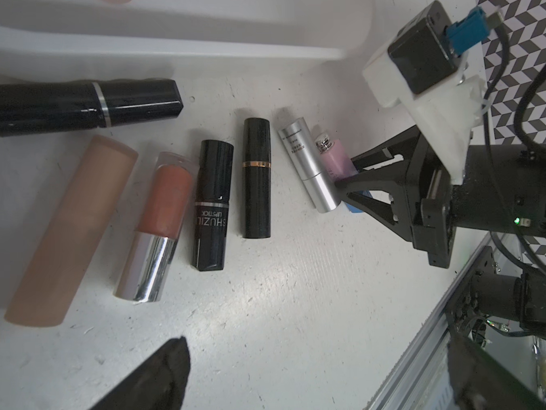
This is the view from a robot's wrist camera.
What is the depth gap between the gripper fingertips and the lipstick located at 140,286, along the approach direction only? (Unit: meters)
0.045 m.

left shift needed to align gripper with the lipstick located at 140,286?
Yep.

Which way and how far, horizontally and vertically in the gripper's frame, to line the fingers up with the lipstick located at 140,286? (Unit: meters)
Left 0.088 m; down 0.021 m.

